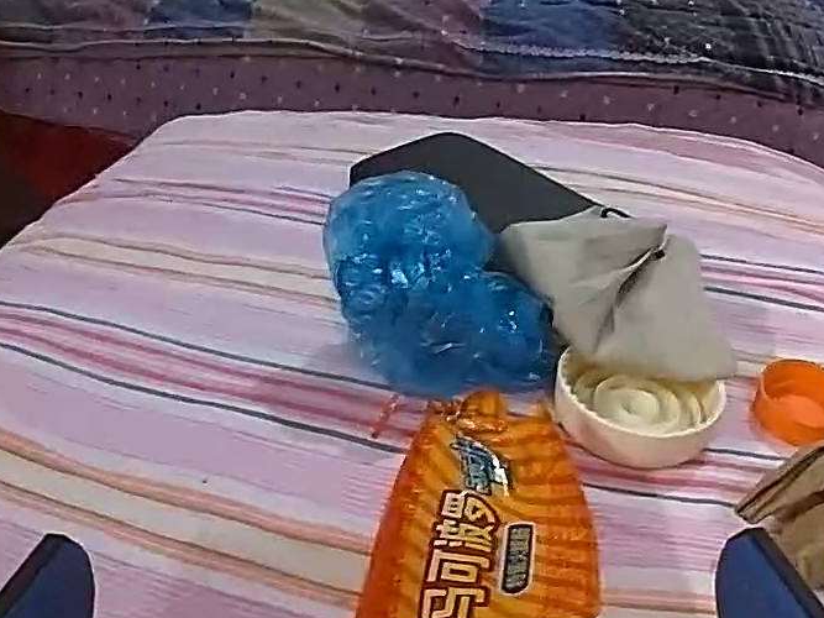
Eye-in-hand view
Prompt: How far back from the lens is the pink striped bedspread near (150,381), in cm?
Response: 27.0

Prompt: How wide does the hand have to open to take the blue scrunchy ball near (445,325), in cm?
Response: 5.5

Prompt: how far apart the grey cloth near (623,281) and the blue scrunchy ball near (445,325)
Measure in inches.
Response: 2.8

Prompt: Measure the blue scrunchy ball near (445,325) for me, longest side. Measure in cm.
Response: 8.6

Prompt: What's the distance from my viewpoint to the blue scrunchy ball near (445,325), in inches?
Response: 9.9

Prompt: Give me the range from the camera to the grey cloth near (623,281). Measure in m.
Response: 0.271

